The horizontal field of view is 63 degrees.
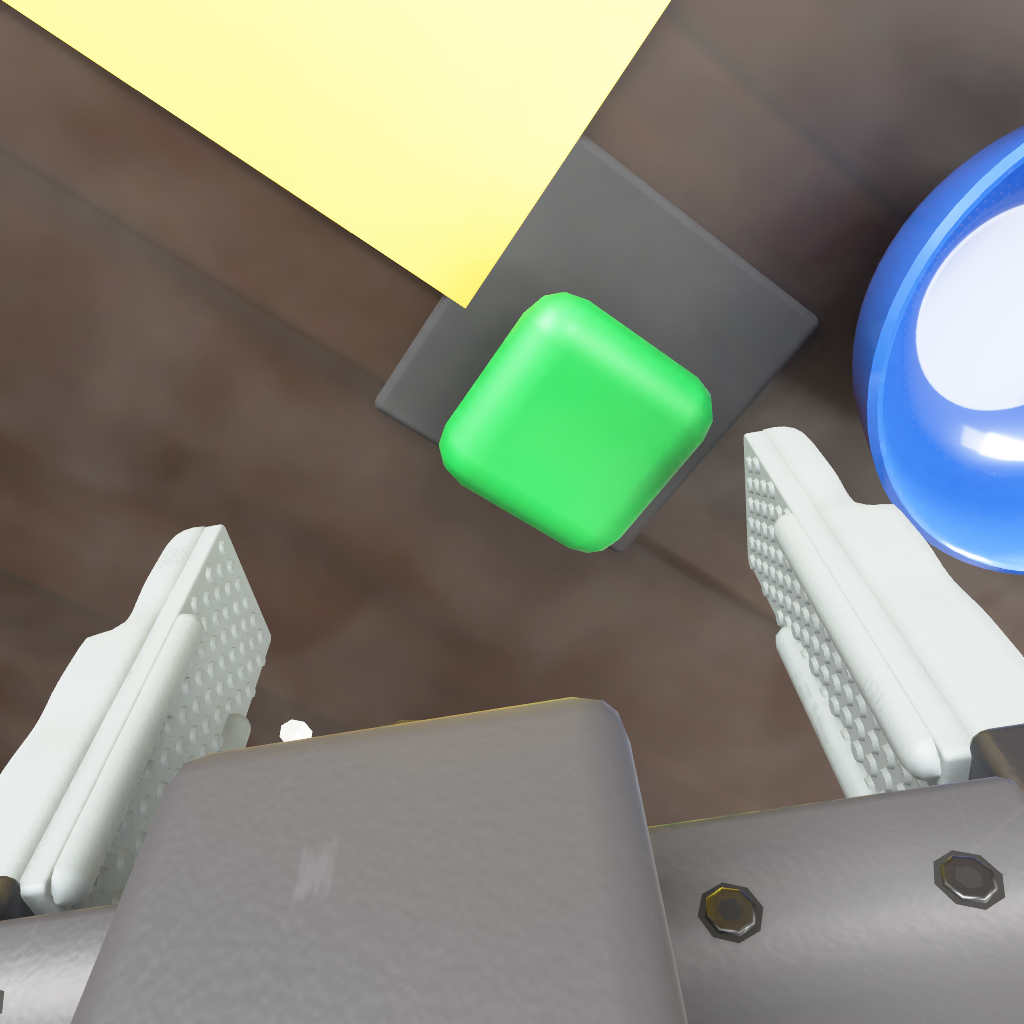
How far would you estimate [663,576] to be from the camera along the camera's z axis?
0.21 m

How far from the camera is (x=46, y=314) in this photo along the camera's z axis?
17.1cm

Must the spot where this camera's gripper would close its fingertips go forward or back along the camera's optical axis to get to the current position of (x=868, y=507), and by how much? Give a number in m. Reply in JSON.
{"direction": "back", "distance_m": 0.037}

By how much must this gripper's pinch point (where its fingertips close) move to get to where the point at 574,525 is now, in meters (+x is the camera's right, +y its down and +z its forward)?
(0.016, -0.003, 0.013)

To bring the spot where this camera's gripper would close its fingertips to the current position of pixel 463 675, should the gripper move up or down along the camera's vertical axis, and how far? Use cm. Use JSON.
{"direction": "down", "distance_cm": 3.8}

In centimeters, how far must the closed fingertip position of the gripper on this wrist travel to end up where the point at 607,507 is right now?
2.6

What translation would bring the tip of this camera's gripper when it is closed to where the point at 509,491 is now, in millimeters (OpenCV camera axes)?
(3, -10, 9)

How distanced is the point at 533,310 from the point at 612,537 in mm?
50

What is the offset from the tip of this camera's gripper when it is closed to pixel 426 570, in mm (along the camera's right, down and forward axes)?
(-17, 9, 47)

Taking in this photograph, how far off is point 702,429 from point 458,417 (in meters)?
0.05

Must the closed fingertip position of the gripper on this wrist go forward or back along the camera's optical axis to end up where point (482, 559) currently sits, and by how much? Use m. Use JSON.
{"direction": "forward", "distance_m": 0.046}

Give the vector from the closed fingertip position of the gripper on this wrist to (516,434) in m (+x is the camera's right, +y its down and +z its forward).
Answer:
(0.005, -0.020, 0.002)

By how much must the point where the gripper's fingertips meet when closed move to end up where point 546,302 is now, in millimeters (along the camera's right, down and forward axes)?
(10, -44, -3)

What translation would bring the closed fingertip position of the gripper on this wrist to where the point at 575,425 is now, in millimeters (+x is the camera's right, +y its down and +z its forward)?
(16, -22, 2)

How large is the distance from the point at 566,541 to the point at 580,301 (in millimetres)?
49

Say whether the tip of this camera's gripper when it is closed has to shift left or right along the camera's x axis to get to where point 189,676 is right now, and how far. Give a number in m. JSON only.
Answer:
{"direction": "left", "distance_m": 0.047}

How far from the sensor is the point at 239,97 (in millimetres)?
152

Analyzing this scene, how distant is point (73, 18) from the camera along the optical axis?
14.5cm

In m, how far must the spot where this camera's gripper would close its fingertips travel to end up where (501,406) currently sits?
0.03

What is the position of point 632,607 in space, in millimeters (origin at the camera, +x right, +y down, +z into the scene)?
(31, 24, 213)
